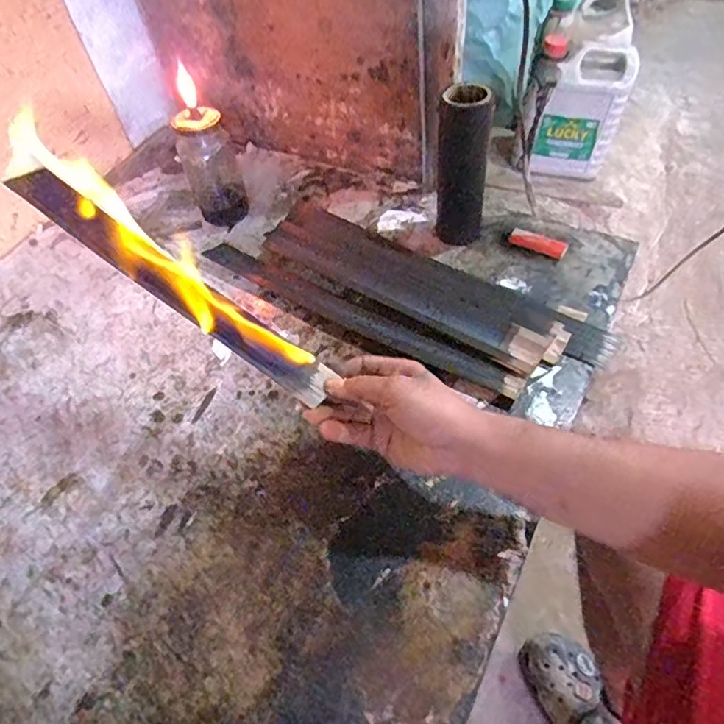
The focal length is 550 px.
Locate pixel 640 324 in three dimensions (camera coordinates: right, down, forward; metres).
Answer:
(0.543, -0.074, 1.072)

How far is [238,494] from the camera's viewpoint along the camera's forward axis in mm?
510

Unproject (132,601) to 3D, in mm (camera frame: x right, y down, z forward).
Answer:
(-192, 200, 459)

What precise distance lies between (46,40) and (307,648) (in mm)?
785

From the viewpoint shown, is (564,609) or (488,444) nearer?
(488,444)

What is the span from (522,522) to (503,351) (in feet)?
0.57

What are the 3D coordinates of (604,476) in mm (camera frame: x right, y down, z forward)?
(172, 81, 389)

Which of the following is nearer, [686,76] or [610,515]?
[610,515]

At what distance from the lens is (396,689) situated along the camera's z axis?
1.316 ft

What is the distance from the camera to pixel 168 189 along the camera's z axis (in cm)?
79.5

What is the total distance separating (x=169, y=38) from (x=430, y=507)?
74.4cm

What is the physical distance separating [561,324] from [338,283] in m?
0.25

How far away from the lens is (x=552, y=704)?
793 mm

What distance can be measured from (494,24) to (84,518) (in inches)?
42.97

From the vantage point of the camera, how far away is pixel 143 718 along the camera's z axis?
15.95 inches

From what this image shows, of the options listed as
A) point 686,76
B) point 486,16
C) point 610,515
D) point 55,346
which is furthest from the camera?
point 686,76

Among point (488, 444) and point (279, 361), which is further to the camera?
point (279, 361)

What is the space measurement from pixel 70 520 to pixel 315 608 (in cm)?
24.8

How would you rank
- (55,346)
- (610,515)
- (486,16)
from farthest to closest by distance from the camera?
(486,16)
(55,346)
(610,515)

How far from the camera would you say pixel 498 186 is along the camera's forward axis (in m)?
1.06

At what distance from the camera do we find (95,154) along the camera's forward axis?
2.619 ft

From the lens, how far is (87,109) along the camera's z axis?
77.9 centimetres

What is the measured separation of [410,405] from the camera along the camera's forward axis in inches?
16.32
